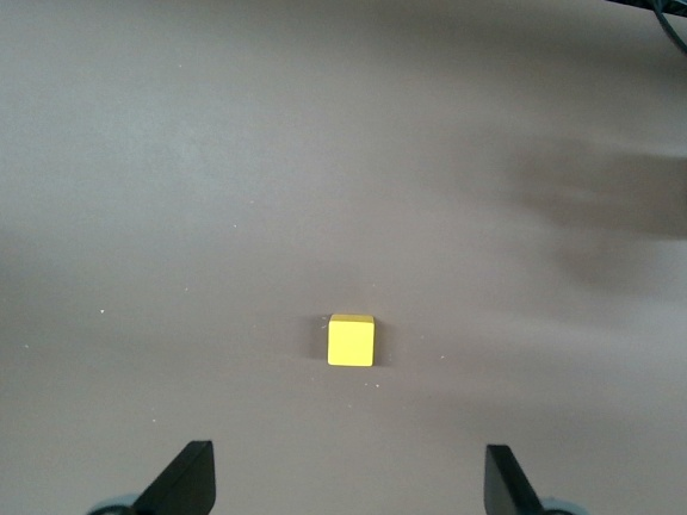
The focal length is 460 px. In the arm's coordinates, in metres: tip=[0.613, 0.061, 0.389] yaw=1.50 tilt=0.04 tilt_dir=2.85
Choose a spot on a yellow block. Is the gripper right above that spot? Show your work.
Yellow block: pixel (351, 333)
Going straight down, the gripper lands at: (370, 311)
Error right in the picture: about -0.020 m
Error up in the picture: about -0.016 m
Picture right, in the arm's axes = (cos(yaw), sin(yaw)) = (cos(1.50), sin(1.50)) = (0.071, 0.997)
Picture up, in the arm's axes = (-sin(yaw), cos(yaw)) = (-0.997, 0.071)
Move = error right * picture right + error up * picture up = -0.020 * (0.071, 0.997) + (-0.016) * (-0.997, 0.071) = (0.015, -0.021) m
Goal = tip + move = (0.613, 0.061) + (0.015, -0.021) = (0.628, 0.040) m
Length of the move = sqrt(0.015^2 + (-0.021)^2) = 0.026 m
Lined up (within 0.02 m)? 0.026 >= 0.02, so no
